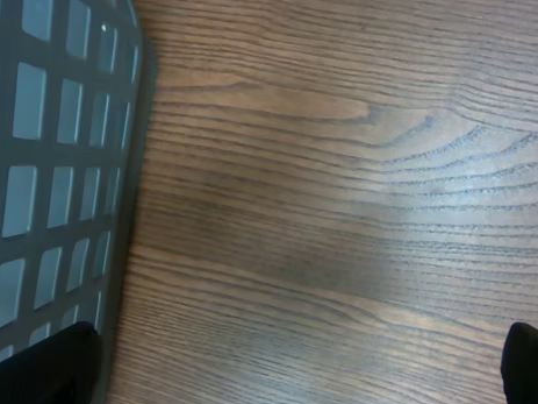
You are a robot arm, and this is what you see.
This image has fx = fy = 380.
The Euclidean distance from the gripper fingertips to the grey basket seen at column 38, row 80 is 13.4 cm.
